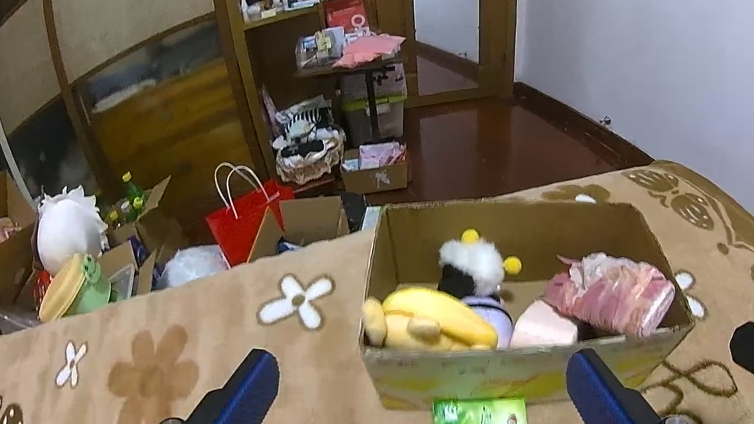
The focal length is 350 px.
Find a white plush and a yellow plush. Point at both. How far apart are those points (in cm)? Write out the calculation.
White plush: at (479, 257), depth ~ 29.0 cm
Yellow plush: at (416, 318), depth ~ 19.8 cm
Gap across the image ~ 6.1 cm
Depth gap = 29.0 - 19.8 = 9.2 cm
Distance = sqrt(gap across the image**2 + depth gap**2) = sqrt(6.1**2 + 9.2**2) = 11.0 cm
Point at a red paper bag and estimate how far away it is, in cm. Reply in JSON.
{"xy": [234, 224], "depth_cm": 73.9}
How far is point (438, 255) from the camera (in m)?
0.336
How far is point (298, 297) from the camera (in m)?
0.374
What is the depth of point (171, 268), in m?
0.736
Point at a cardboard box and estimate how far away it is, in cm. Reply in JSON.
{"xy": [533, 232], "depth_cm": 31.0}
